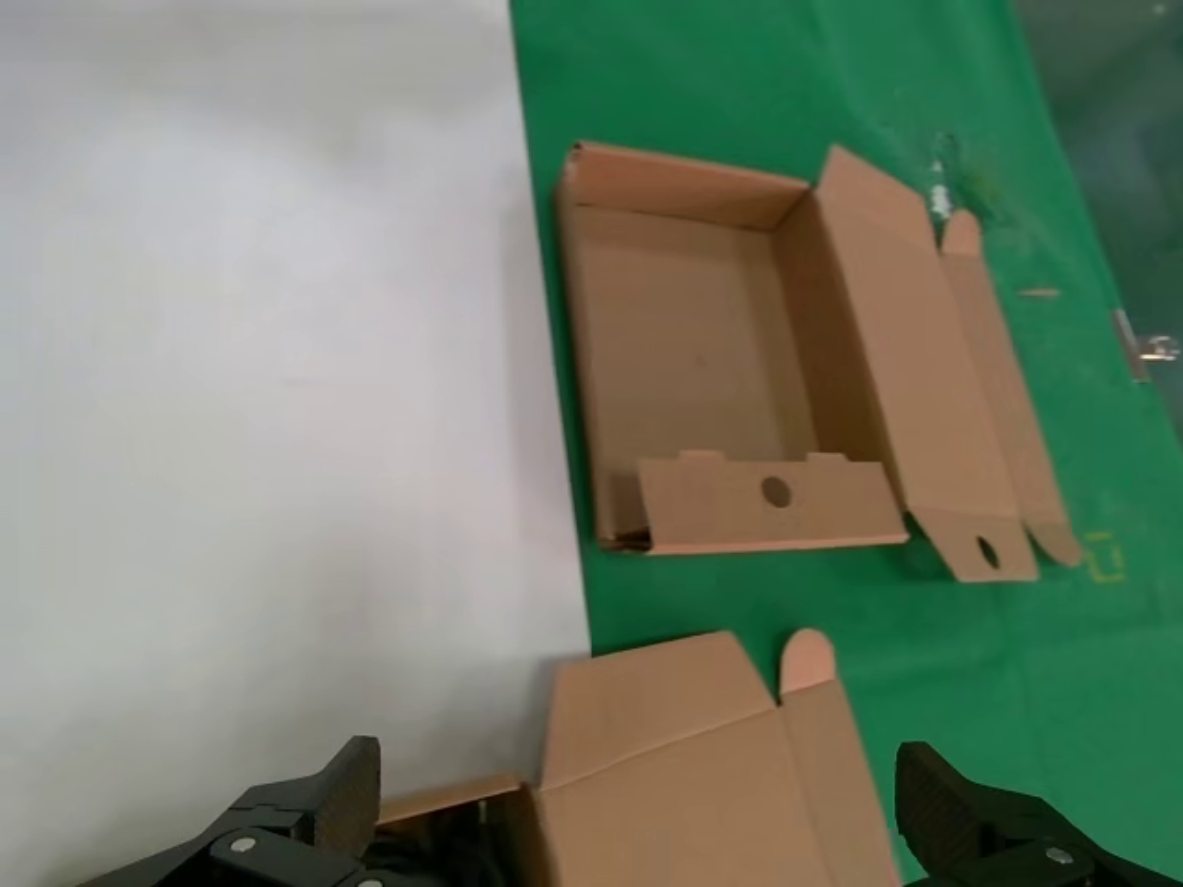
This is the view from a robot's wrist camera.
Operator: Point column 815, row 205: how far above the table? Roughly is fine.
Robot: approx. 0.04 metres
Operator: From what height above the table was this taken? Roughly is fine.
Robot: approx. 0.36 metres
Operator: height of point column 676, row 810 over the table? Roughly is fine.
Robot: approx. 0.03 metres
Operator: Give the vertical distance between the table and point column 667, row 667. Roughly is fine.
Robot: approx. 0.02 metres
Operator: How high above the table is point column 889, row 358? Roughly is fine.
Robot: approx. 0.04 metres
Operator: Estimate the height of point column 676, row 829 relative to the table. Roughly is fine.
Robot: approx. 0.03 metres
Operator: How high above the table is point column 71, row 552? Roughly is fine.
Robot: approx. 0.00 metres
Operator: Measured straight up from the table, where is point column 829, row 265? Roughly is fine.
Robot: approx. 0.04 metres
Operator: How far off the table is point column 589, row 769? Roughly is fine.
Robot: approx. 0.04 metres
